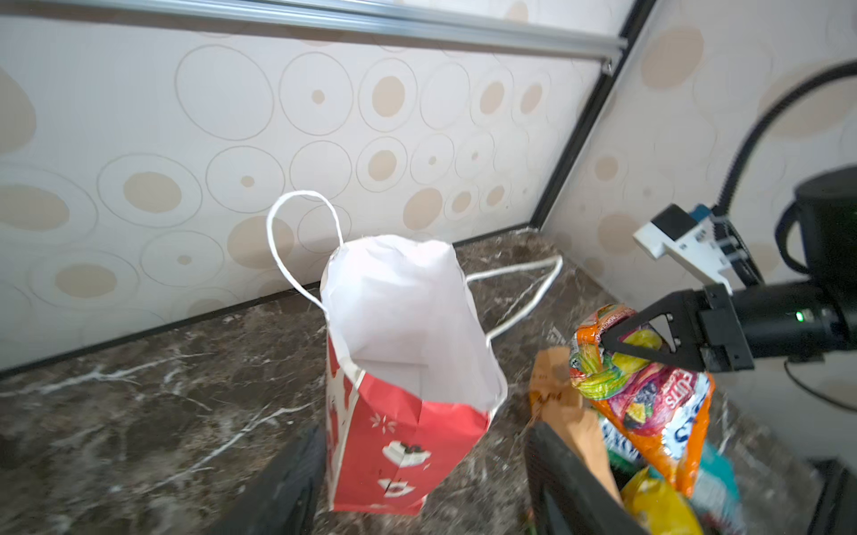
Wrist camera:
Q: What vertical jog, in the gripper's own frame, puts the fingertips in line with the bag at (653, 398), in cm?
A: down: 13.8
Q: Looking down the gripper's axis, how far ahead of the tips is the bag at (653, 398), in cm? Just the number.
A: 13.3
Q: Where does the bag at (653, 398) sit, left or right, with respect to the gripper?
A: right
